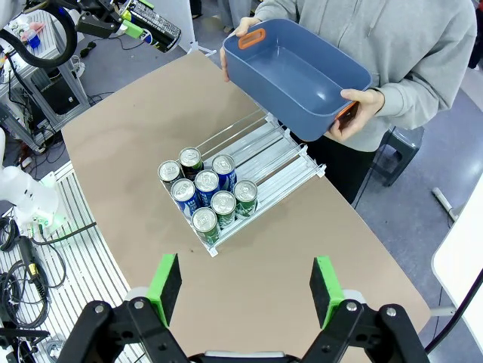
Query: What width must the gripper clear to close on the green beverage can at (223, 202)? Answer in a sentence.
Result: Side to side, the width of the green beverage can at (223, 202) is about 4.5 cm.
